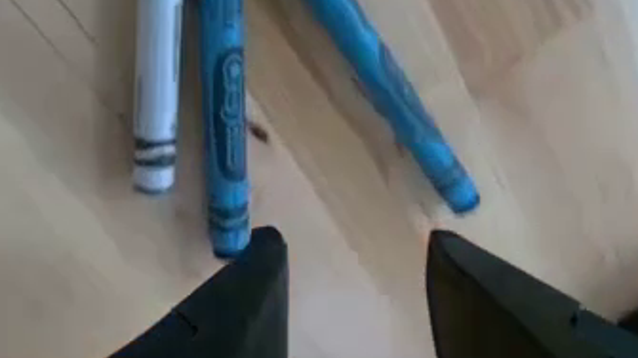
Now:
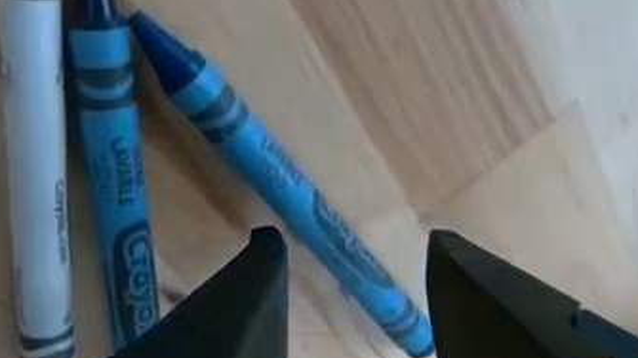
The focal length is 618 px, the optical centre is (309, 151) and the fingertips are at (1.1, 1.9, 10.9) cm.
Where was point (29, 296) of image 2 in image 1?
[145, 104]
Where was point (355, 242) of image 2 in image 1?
[414, 98]
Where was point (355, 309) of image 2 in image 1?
[407, 160]
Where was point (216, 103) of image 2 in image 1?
out of view
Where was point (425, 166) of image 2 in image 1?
[476, 37]
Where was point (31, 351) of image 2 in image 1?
[142, 151]
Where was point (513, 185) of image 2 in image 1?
[555, 69]
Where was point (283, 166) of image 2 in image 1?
[356, 13]
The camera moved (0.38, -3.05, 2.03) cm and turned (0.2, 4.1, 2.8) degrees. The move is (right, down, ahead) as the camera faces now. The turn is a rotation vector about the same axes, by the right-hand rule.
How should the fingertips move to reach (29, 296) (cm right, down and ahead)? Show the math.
Same point in image 1: (145, 104)
Lens distortion: small
Without the rotation = (145, 104) rotated by (-0.2, -4.1, -2.8) degrees = (95, 114)
Shift in y = 114 - 296 = -182 px
Pixels from centre = 114 - 151 = -37 px
Depth = (focal length × move down - pixels from centre × move ahead) / shift = (618 × (-3.05) - (-37) × 2.03) / (-182) = (-1884.9 - (-75.11)) / (-182) = -1809.79 / (-182) = 9.9 cm
Right of the camera = (x - centre x) × depth / focal length = (29 - 309) × 9.9 / 618 = -4.5 cm
Down from the camera = (y - centre y) × depth / focal length = (296 - 151) × 9.9 / 618 = 2.3 cm
Offset = (right, down, depth) - fingertips = (-4.5, 2.3, 9.9) - (1.1, 1.9, 10.9) = (-5.6, 0.4, -1.0) cm
If I closed now, would that point be between the fingertips? no
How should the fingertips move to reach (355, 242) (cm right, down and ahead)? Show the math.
Same point in image 1: (414, 98)
Lens distortion: small
Without the rotation = (414, 98) rotated by (-0.2, -4.1, -2.8) degrees = (366, 97)
Shift in y = 97 - 242 = -145 px
Pixels from centre = 97 - 151 = -54 px
Depth = (focal length × move down - pixels from centre × move ahead) / shift = (618 × (-3.05) - (-54) × 2.03) / (-145) = (-1884.9 - (-109.62)) / (-145) = -1775.28 / (-145) = 12.2 cm
Right of the camera = (x - centre x) × depth / focal length = (355 - 309) × 12.2 / 618 = 0.9 cm
Down from the camera = (y - centre y) × depth / focal length = (242 - 151) × 12.2 / 618 = 1.8 cm
Offset = (right, down, depth) - fingertips = (0.9, 1.8, 12.2) - (1.1, 1.9, 10.9) = (-0.2, -0.1, 1.3) cm
If I closed now, would that point be between the fingertips? maybe
